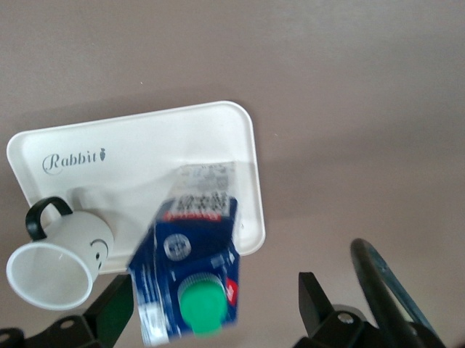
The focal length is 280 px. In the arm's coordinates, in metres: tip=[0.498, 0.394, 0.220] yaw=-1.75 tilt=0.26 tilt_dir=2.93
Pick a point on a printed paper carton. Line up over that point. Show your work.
Printed paper carton: at (193, 275)
Going straight down, the gripper lands at: (216, 262)
Gap right in the picture ≈ -0.013 m
Gap up in the picture ≈ -0.002 m
Picture right, in the arm's axes = (cos(yaw), sin(yaw)) = (cos(-1.75), sin(-1.75)) = (-0.178, -0.984)
Picture up, in the arm's axes = (-sin(yaw), cos(yaw)) = (0.984, -0.178)
Move = gap right × picture right + gap up × picture up = -0.013 × (-0.178, -0.984) + (-0.002) × (0.984, -0.178) = (0.000, 0.013) m
Goal = tip + move = (0.498, 0.394) + (0.000, 0.013) = (0.498, 0.407) m
Length of the move = √(0.000² + 0.013²) = 0.013 m
Lined up before the move (within 0.02 m)? 0.013 < 0.02, so yes
